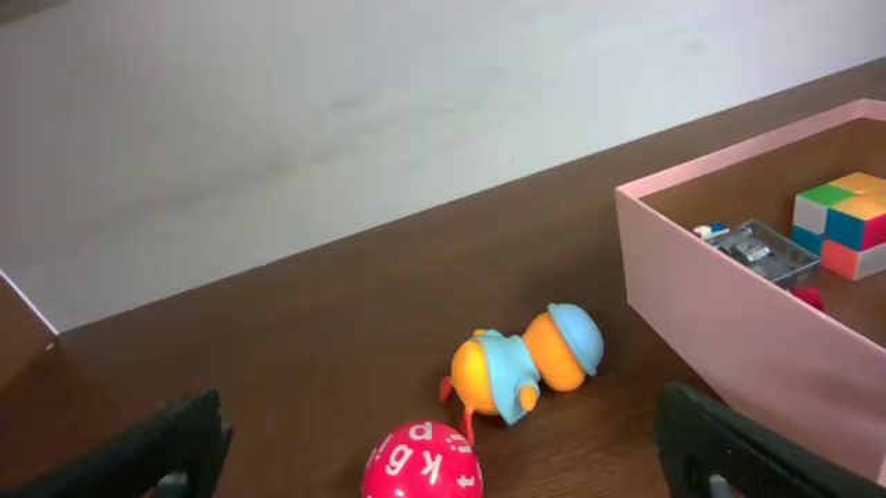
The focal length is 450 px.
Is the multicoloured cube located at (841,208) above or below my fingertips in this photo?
above

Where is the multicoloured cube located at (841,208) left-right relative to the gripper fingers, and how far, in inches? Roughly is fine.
right by 10 in

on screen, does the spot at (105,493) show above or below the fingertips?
below

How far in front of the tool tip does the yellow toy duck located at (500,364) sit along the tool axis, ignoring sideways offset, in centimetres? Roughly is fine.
about 15 cm

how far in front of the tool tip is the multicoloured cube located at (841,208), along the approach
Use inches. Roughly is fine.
about 8 in

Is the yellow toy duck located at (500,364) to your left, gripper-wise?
no

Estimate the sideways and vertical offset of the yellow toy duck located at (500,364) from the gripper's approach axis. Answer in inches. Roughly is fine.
right by 1 in / down by 5 in

